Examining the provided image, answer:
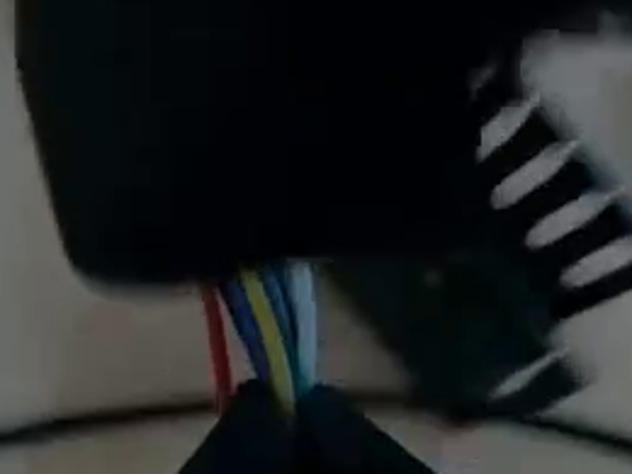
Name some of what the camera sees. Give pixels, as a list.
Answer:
- cables (268, 331)

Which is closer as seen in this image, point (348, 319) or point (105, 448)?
point (105, 448)

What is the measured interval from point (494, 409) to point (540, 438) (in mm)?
14

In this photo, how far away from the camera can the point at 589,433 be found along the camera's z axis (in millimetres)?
201

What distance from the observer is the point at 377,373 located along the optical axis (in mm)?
184

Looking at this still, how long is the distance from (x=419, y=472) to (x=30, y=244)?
0.111m

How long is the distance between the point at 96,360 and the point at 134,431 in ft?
0.055

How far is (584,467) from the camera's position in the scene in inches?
7.77

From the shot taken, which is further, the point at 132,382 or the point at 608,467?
the point at 608,467

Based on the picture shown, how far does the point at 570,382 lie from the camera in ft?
0.664

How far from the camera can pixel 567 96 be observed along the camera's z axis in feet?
0.755

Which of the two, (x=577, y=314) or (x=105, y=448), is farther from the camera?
(x=577, y=314)

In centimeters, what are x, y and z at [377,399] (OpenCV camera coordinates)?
(1.4, 3.7, 18.2)

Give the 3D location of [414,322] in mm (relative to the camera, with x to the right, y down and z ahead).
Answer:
(23, 20, 190)

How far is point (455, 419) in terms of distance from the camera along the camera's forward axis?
18.8cm

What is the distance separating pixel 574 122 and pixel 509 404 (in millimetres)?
83

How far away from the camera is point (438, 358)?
0.190 meters

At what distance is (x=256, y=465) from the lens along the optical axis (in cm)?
7.5
